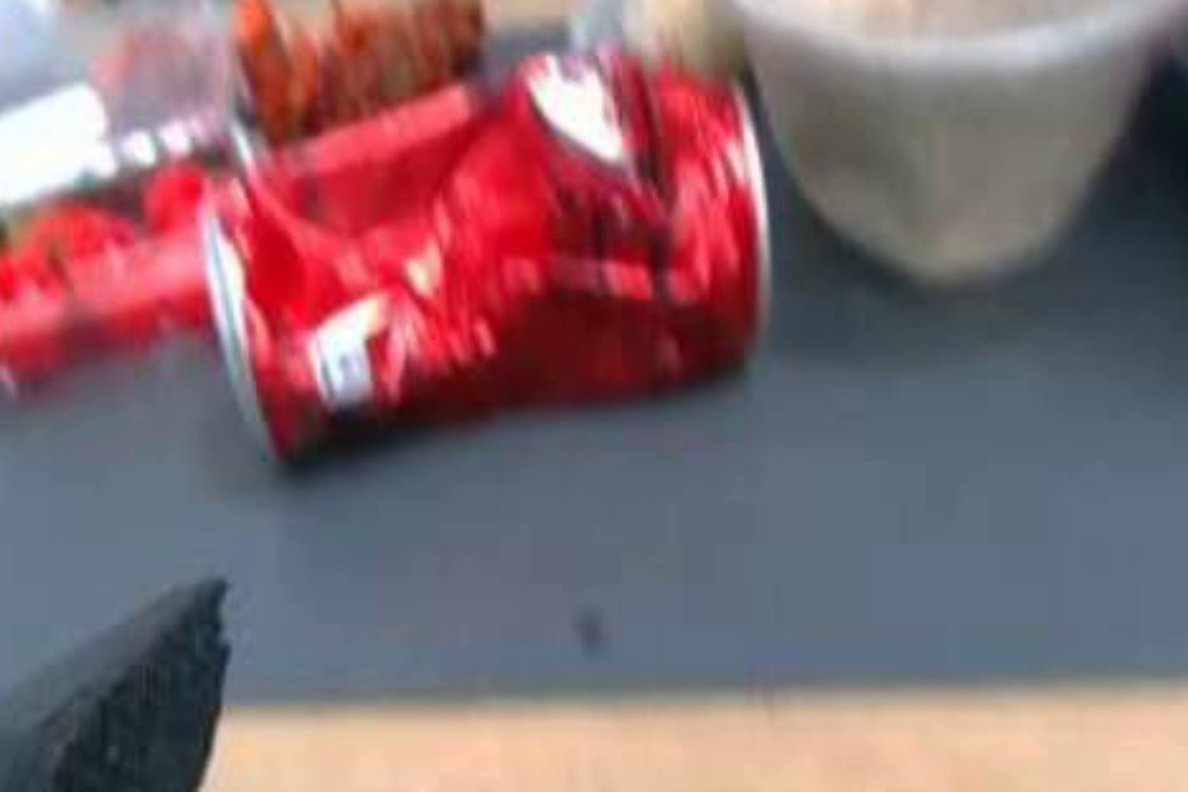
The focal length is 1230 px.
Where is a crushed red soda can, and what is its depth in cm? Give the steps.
Pixel: (541, 237)
Endpoints: (211, 294), (763, 194)
Apparent size = sqrt((763 - 211)**2 + (294 - 194)**2) = 561 px
Real size ~ 13.5 cm
Distance from the camera = focal length * real size / apparent size = 1230 * 13.5 / 561 = 29.6 cm
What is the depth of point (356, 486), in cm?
31.4
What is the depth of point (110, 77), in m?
0.50
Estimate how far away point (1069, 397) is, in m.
0.30
